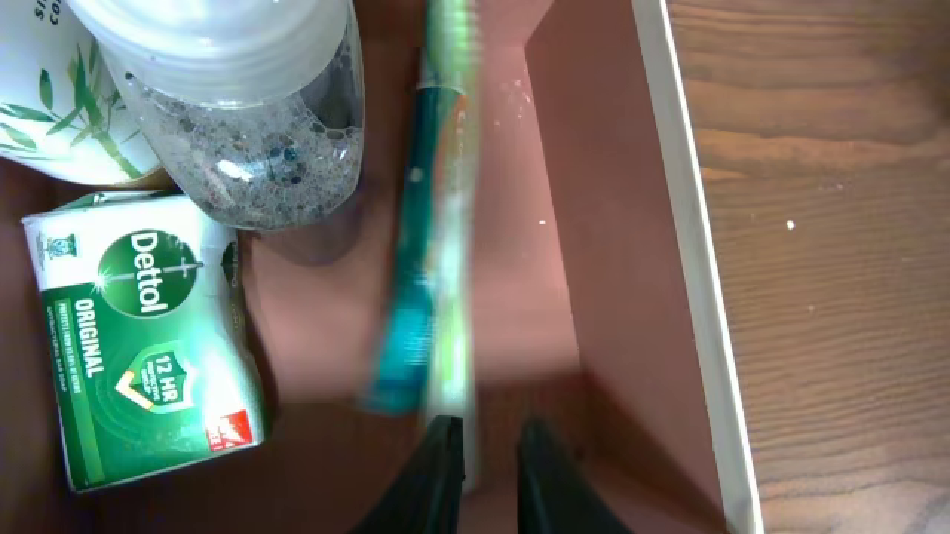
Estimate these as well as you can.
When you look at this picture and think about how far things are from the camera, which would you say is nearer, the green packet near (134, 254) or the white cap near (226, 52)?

The white cap is closest.

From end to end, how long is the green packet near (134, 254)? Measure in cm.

around 8.8 centimeters

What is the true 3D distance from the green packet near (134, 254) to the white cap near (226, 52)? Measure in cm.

Estimated: 10.4 centimeters.

